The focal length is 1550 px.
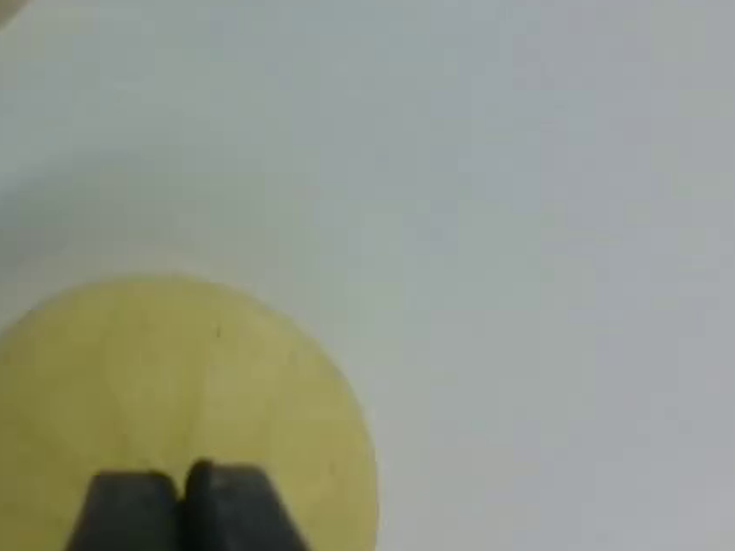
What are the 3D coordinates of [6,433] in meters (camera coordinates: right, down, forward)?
(-0.044, 0.019, 0.186)

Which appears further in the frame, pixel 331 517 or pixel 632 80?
pixel 632 80

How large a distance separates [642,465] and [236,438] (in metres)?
0.08

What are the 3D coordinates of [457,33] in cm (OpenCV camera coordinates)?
(1.3, -3.4, 22.2)

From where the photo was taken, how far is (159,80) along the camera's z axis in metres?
0.21

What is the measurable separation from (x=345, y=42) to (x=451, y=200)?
28mm

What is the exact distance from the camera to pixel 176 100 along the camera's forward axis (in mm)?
210

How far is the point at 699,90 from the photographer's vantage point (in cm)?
23.6

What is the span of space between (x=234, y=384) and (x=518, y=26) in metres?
0.07

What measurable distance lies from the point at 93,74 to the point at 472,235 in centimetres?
5.9

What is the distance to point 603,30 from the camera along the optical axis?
230 millimetres

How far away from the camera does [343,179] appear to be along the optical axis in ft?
0.72

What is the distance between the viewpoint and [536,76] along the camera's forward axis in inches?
8.94

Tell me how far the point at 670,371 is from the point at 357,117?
61mm

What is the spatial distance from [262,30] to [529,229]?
0.160 ft

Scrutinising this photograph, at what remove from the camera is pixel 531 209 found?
22.9cm

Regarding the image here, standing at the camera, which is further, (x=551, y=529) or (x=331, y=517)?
(x=551, y=529)

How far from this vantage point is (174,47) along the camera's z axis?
20.8cm

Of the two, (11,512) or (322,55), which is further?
(322,55)

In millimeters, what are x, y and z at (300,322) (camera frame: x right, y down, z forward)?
(-9, 7, 220)

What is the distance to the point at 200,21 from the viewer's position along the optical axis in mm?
209
